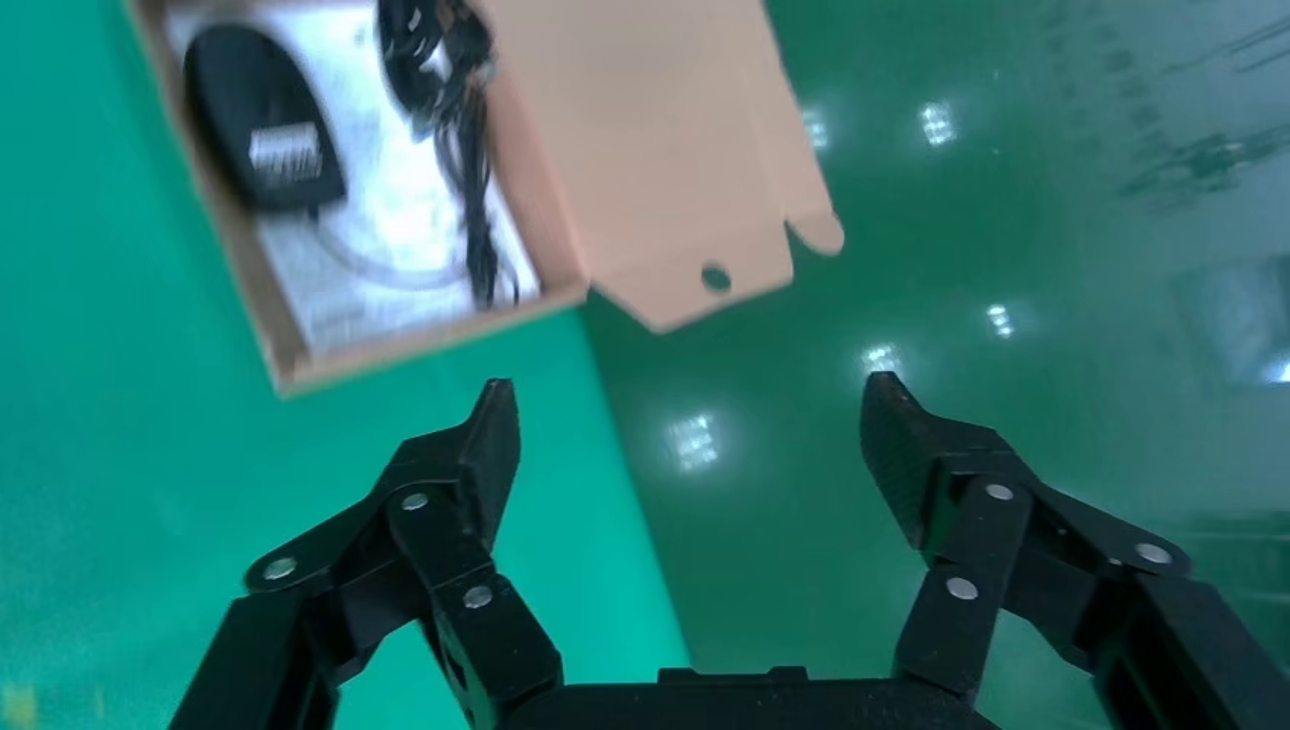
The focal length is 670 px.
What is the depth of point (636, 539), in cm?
45.1
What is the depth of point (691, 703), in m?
0.069
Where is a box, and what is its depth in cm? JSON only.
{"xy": [303, 361], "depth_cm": 35.3}
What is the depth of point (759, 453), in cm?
47.7
